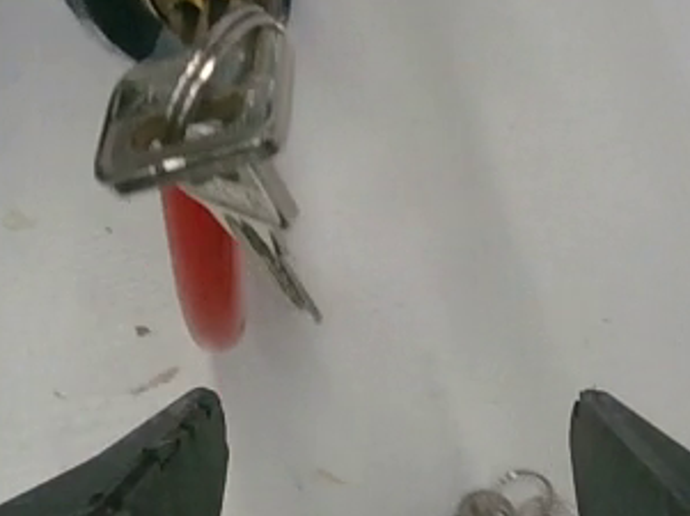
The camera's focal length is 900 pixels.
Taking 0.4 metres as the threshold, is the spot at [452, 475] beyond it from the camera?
no

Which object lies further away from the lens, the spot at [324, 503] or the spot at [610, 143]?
the spot at [610, 143]

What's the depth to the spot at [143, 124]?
0.087 metres

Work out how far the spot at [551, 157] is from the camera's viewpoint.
0.316 metres

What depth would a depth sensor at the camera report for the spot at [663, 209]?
0.311 metres

